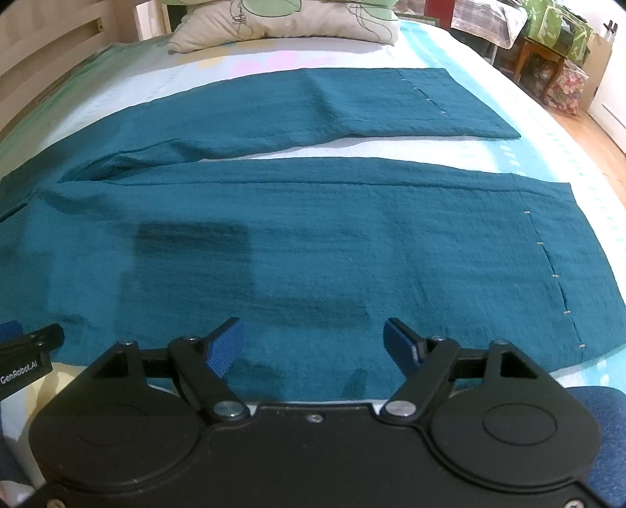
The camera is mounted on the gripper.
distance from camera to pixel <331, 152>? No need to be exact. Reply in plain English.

Pixel <331, 152> lies at roughly 280 millimeters from the camera.

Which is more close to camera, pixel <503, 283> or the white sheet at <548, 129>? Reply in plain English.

Pixel <503, 283> and the white sheet at <548, 129> differ in depth, and the closer of them is pixel <503, 283>.

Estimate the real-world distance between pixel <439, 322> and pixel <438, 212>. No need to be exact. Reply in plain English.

Straight-line distance, pixel <439, 322> to pixel <438, 212>: 102 millimeters.

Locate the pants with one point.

<313, 234>

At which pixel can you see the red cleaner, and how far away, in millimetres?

No red cleaner in view, so I can't say.

